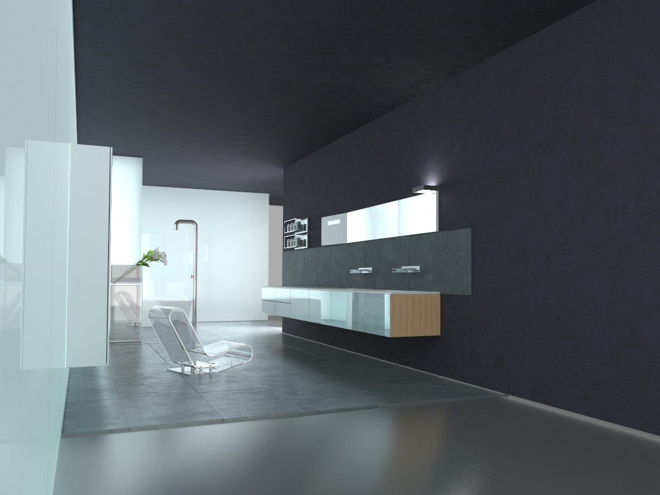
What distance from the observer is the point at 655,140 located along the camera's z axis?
15.5 ft

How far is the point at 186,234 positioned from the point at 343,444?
12794mm

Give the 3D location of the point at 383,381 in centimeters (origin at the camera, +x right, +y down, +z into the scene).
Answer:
(65, 163, 703)

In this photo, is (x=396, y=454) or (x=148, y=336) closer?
(x=396, y=454)

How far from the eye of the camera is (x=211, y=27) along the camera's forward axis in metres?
5.97

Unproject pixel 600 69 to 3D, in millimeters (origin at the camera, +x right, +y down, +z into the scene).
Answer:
(2432, -1602, 5260)

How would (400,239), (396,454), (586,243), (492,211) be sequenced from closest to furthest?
1. (396,454)
2. (586,243)
3. (492,211)
4. (400,239)

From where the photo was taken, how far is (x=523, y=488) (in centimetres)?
349

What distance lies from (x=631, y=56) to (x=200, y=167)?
10.1 metres

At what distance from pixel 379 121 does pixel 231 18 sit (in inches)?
152

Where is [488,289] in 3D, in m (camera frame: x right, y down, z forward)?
(1.80, 0.47, 6.60)

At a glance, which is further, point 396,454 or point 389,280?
point 389,280

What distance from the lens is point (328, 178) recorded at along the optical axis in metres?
11.1

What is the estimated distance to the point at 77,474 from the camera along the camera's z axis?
3.70 m

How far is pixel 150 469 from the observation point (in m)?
3.81

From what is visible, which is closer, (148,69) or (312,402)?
(312,402)

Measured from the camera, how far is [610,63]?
5161mm

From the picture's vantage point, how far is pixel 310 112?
8.96 meters

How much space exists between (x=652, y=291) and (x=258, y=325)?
11.6 meters

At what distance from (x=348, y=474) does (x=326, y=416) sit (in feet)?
5.24

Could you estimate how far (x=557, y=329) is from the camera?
5619 mm

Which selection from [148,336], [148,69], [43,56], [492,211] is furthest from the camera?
[148,336]

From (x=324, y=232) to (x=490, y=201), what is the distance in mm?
4637
